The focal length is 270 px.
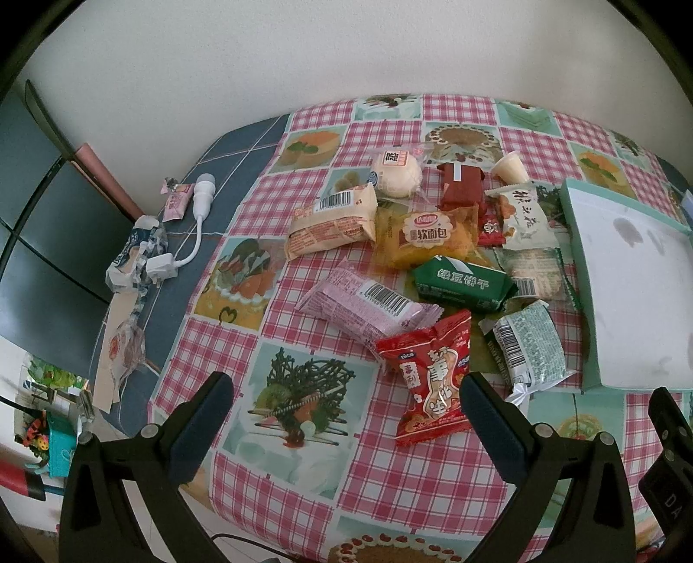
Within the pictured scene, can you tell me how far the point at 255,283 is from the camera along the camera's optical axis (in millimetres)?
289

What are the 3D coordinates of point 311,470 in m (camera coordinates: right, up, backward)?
(-0.027, -0.136, -0.178)

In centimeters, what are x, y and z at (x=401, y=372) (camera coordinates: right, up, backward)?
(3.7, -4.8, -16.8)

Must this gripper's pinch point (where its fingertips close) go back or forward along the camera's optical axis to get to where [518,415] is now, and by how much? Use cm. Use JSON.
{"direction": "back", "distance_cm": 6.3}

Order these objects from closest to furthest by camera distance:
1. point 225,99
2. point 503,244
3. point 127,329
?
point 503,244 → point 127,329 → point 225,99

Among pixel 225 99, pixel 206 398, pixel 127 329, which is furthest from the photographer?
pixel 225 99

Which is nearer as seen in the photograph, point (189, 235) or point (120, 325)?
point (120, 325)

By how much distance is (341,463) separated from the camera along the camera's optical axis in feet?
0.58

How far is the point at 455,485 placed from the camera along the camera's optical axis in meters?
0.14

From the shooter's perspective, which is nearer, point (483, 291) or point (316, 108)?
point (483, 291)

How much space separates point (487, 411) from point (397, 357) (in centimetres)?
9.6

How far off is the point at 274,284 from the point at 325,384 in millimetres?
124

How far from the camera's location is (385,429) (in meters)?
0.18

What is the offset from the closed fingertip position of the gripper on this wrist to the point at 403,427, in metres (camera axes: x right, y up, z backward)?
(0.041, -0.056, -0.038)

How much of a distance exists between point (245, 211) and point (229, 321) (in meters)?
0.17

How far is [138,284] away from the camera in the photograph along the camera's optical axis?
1.053 ft

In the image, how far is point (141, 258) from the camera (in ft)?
1.03

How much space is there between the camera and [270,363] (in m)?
0.24

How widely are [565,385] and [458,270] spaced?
0.14 metres

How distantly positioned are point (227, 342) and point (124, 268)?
31.6cm

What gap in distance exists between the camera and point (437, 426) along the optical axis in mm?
160

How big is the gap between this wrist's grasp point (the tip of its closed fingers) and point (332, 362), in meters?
0.10

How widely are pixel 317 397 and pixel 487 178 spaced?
0.31 metres

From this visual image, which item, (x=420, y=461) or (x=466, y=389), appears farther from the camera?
(x=420, y=461)

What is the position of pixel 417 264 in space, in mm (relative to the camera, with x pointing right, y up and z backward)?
(61, 29, -219)

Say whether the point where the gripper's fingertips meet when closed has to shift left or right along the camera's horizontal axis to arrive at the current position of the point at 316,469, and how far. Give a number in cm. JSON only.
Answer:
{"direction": "left", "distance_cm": 2.3}

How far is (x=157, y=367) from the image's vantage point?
275 mm
